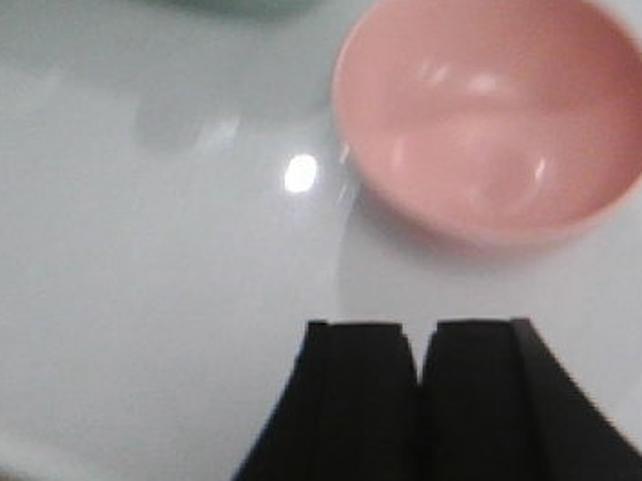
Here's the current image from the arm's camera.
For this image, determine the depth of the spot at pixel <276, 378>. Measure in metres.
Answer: 0.358m
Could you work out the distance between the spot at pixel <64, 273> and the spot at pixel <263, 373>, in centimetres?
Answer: 9.4cm
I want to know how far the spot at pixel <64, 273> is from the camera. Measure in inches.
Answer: 15.0in
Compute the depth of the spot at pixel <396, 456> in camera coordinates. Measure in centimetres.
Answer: 8.8cm
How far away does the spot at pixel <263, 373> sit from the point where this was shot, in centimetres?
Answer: 35.9cm
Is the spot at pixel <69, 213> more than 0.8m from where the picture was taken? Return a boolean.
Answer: false
